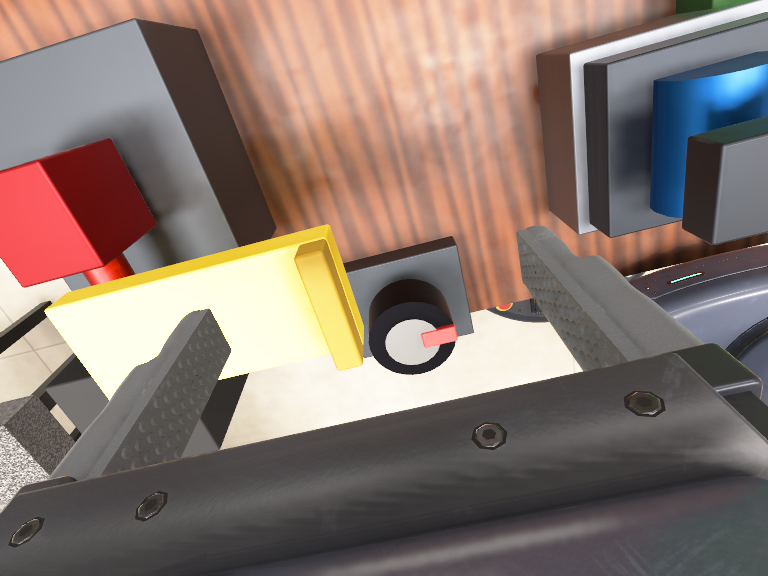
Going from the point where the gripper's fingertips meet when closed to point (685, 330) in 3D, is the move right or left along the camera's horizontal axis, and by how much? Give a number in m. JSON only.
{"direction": "right", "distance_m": 0.066}

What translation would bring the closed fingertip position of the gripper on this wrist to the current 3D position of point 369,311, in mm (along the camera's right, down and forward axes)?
(-9, 24, 319)

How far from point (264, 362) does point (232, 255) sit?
0.065 m

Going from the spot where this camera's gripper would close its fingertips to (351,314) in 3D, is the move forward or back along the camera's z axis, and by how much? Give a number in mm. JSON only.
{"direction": "forward", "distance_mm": 78}

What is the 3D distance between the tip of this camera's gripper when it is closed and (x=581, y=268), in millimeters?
73

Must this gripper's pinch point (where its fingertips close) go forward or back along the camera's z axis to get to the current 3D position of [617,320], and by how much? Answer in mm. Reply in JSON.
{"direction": "back", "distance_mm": 64}

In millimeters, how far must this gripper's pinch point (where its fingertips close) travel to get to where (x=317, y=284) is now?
59

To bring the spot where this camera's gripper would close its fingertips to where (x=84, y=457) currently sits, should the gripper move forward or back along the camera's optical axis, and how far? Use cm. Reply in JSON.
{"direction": "back", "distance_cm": 5.8}

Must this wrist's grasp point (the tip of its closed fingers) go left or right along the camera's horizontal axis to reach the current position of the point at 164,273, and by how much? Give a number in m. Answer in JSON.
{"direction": "left", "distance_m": 0.111}

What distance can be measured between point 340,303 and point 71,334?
154 mm

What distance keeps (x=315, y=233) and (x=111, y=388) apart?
15.7cm

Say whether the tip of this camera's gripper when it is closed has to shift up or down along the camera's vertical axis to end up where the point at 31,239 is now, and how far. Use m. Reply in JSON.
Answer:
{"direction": "up", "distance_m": 0.032}

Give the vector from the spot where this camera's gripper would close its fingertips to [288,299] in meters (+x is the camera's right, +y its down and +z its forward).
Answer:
(-0.045, 0.004, 0.077)

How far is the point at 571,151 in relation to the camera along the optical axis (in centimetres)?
38.6

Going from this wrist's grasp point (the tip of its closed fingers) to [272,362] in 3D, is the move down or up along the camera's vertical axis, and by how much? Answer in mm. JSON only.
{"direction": "down", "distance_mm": 41}

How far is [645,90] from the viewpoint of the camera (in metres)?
0.321

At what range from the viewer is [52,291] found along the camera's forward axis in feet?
4.529

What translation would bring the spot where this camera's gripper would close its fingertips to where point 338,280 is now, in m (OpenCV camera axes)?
(-0.016, -0.006, 0.065)

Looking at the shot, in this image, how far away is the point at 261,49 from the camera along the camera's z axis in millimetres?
406

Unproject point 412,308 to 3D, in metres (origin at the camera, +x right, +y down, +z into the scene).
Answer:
(0.028, 0.020, 0.426)
